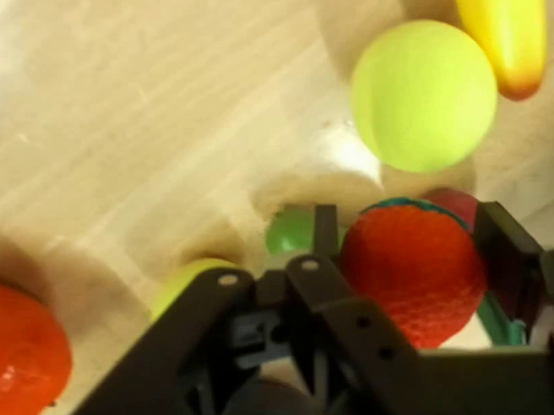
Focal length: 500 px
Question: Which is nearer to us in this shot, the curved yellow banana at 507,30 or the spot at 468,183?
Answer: Comparing how far the curved yellow banana at 507,30 and the spot at 468,183 are from the camera, the nearer is the curved yellow banana at 507,30.

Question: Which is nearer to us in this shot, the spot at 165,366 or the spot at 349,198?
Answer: Comparing how far the spot at 165,366 and the spot at 349,198 are from the camera, the nearer is the spot at 165,366.

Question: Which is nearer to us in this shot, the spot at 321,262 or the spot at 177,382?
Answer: Comparing how far the spot at 321,262 and the spot at 177,382 are from the camera, the nearer is the spot at 177,382.

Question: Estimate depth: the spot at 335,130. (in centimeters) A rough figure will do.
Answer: Relative to the camera, the spot at 335,130 sits at a depth of 24 cm.

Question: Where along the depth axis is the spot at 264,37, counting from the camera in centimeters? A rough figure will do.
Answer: The spot at 264,37 is at a depth of 21 cm.

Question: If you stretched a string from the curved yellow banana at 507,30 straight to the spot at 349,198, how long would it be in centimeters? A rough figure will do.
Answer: The real-world distance between the curved yellow banana at 507,30 and the spot at 349,198 is approximately 12 cm.

